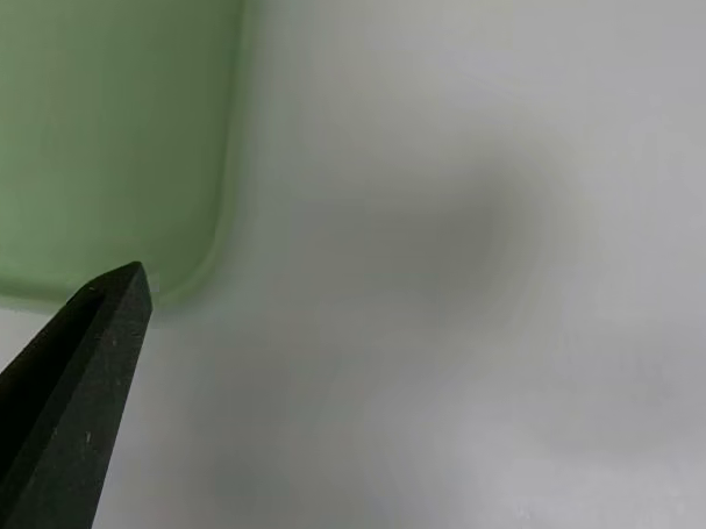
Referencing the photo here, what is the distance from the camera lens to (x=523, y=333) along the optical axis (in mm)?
236

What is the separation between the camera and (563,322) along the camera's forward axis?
0.773 ft

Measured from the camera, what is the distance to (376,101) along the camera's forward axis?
24.5 centimetres

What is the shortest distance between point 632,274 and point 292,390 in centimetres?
11.3

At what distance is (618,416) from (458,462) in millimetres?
52

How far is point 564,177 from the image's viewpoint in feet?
0.787

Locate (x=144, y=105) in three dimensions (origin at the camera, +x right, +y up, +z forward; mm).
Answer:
(-66, 50, 247)

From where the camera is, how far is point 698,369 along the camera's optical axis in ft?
0.761

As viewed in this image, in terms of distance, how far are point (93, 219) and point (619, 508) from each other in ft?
0.622

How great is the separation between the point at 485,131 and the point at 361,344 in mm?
78

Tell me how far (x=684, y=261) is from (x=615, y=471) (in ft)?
0.227

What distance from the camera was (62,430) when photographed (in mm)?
91

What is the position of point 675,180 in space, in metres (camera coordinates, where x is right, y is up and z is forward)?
(0.101, 0.026, 0.238)

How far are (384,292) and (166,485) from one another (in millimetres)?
93

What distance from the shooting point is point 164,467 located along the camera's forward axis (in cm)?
23.8

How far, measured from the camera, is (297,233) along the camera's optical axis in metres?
0.242

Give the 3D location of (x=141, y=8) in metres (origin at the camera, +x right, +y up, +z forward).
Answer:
(-0.067, 0.081, 0.250)

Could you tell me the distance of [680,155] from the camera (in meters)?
0.238
